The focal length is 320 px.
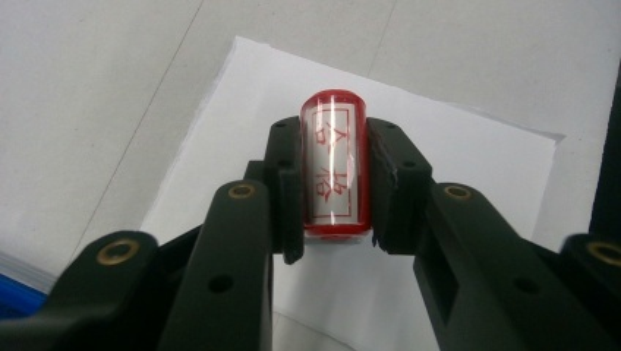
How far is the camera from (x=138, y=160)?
0.143m

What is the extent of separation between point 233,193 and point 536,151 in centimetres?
13.3

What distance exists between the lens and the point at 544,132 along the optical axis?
14.1 centimetres

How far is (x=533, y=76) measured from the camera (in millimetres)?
148

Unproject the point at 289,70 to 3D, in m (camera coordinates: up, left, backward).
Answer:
(0.049, 0.010, -0.147)

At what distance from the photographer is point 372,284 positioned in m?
0.128

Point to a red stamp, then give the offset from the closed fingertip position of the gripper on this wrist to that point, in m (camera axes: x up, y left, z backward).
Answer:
[334,165], offset (-0.002, -0.003, 0.008)

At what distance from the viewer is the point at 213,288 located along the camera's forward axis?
54 mm

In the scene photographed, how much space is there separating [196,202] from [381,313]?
0.290 ft

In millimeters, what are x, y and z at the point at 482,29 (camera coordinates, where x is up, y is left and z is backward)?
(71, -84, -154)

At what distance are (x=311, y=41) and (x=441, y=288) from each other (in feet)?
0.409

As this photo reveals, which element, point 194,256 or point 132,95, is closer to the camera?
point 194,256

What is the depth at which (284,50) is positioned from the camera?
15.3 centimetres

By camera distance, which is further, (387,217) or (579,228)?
(579,228)

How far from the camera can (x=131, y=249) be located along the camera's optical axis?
0.062 meters

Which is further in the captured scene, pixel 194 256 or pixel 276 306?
pixel 276 306

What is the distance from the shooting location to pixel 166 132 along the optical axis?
145 mm

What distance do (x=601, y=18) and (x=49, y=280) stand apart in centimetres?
27.9
